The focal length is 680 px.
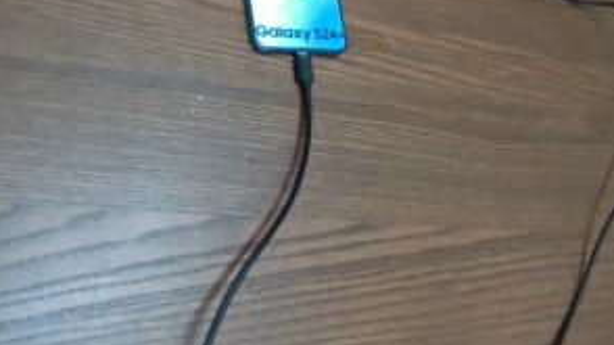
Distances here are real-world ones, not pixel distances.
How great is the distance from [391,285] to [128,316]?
18.1 centimetres

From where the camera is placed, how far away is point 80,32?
0.425 metres

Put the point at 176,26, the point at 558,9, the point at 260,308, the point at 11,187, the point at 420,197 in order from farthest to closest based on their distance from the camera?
the point at 558,9
the point at 420,197
the point at 176,26
the point at 260,308
the point at 11,187

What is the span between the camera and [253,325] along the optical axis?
16.60 inches

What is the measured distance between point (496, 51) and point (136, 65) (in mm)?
310

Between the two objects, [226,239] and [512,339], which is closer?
[226,239]

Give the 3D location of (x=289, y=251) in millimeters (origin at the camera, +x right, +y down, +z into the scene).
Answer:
(-12, 52, 446)

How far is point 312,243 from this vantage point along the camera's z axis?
455mm

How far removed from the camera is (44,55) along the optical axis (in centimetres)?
41.1

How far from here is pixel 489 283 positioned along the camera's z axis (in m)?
0.510

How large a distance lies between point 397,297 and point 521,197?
0.486ft

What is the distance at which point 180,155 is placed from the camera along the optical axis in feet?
1.417

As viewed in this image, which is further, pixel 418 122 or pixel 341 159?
pixel 418 122

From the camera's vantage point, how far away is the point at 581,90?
61.7 centimetres

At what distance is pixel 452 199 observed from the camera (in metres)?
0.517

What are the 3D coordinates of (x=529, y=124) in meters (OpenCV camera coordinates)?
(0.187, -0.041, 0.575)

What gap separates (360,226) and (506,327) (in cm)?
13.8

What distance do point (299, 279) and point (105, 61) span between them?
18.7 cm

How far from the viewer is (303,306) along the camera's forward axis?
1.444 feet

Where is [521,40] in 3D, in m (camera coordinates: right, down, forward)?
(0.189, -0.116, 0.601)

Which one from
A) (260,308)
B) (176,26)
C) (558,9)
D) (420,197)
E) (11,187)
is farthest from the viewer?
(558,9)

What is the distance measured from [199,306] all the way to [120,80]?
0.492ft

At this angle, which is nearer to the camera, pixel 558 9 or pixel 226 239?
pixel 226 239
